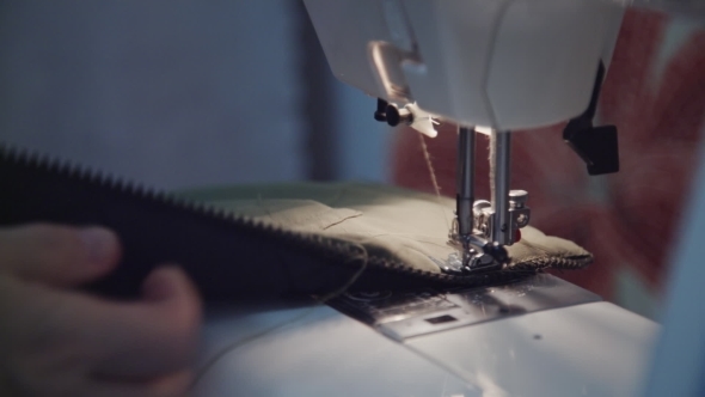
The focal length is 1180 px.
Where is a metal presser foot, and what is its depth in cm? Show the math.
Pixel: (483, 214)
Edge pixels: (480, 270), (492, 132)
Size in pixels = √((492 − 480)² + (270 − 132)²) = 139 px
Actual size ≈ 5.3 cm
Distance = focal length × actual size ÷ size in pixels = 1180 × 5.3 ÷ 139 = 45.0 cm
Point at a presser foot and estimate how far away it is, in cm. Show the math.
Pixel: (473, 256)
Edge pixels: (448, 256), (508, 255)
Size in pixels = √((508 − 448)² + (256 − 255)²) = 60 px
Actual size ≈ 2.3 cm
Distance = focal length × actual size ÷ size in pixels = 1180 × 2.3 ÷ 60 = 45.2 cm
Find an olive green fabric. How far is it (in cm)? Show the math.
Pixel: (378, 219)
Edge pixels: (184, 194), (589, 258)
Size in pixels = √((589 − 184)² + (258 − 194)²) = 410 px
Actual size ≈ 17.2 cm
Distance = focal length × actual size ÷ size in pixels = 1180 × 17.2 ÷ 410 = 49.5 cm
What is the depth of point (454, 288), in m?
0.458
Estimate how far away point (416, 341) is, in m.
0.417
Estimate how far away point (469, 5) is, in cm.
37.9
